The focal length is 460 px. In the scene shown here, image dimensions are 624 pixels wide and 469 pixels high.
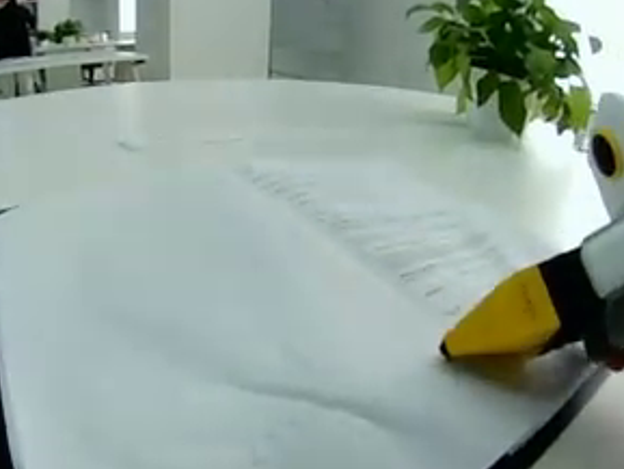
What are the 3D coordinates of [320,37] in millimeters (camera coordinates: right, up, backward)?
(141, 1495, -3264)

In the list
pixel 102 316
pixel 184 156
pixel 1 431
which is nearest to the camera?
pixel 1 431

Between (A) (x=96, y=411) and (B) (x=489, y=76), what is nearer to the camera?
(A) (x=96, y=411)

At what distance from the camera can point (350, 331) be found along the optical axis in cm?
19.5

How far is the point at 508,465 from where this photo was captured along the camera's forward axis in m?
0.147

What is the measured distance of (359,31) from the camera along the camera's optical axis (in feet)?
9.841

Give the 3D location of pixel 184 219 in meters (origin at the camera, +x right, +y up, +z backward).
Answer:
(-0.080, 0.010, -0.279)

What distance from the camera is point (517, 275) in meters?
0.168

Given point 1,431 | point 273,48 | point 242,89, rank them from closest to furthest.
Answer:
point 1,431 < point 242,89 < point 273,48

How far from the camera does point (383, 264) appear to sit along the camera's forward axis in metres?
0.253

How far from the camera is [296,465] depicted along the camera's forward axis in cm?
13.0

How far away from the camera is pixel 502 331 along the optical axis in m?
0.168

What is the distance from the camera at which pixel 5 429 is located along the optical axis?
0.392ft

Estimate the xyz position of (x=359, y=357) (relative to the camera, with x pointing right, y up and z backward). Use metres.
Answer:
(0.021, -0.049, -0.180)

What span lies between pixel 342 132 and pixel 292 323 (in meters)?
0.450

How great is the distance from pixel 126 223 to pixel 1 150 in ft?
0.966

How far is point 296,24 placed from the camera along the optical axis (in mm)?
3400

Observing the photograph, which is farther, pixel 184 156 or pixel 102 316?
pixel 184 156

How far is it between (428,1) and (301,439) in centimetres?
298.2

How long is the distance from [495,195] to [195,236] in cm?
34.0

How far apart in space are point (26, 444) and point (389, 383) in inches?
5.29

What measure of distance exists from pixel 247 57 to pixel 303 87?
205.0cm

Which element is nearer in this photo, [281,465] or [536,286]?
[281,465]
